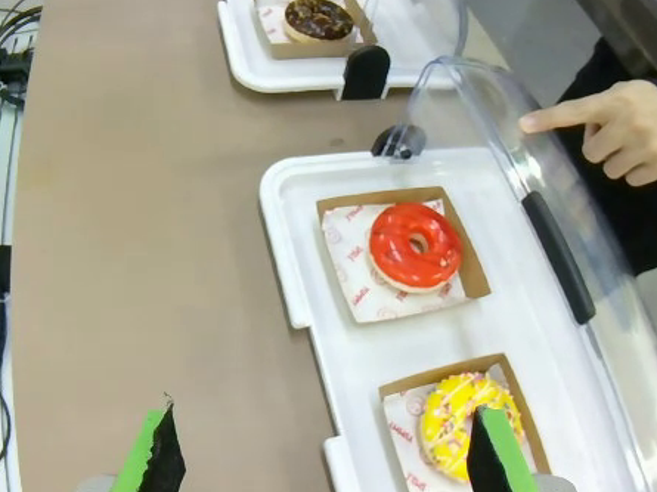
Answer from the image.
Would the red donut seen at (x=417, y=253) make it through a 5 centimeters-wide passage? no
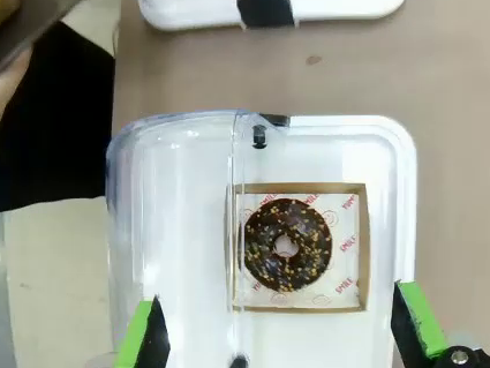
Would the chocolate donut seen at (x=285, y=216) make it through a 10 centimeters-wide passage? yes
